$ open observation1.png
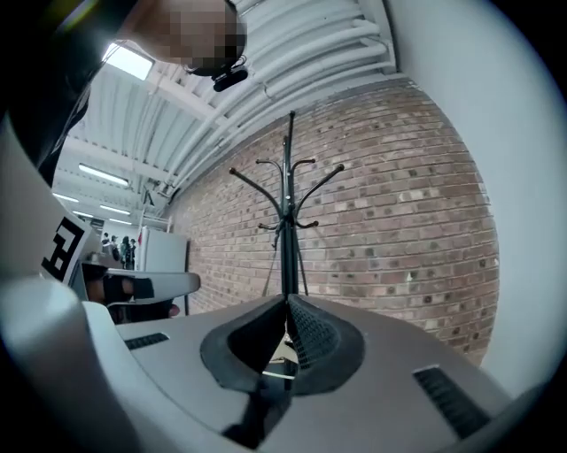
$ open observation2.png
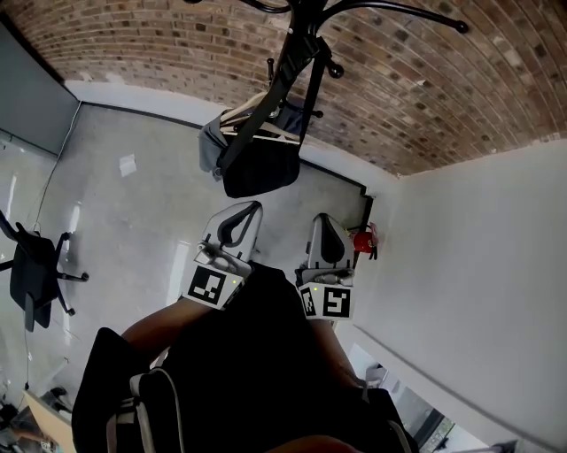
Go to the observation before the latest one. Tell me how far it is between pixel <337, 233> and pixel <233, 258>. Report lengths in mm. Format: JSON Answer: {"result_mm": 802}
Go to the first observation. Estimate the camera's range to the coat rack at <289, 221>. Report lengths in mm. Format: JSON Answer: {"result_mm": 377}
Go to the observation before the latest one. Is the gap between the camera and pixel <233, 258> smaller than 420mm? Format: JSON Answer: {"result": false}
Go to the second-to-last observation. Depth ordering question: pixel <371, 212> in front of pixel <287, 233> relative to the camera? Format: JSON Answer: {"result": false}
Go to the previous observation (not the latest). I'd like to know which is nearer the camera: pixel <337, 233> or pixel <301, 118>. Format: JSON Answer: {"result": "pixel <337, 233>"}
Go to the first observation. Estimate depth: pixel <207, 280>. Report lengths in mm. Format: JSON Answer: {"result_mm": 1176}
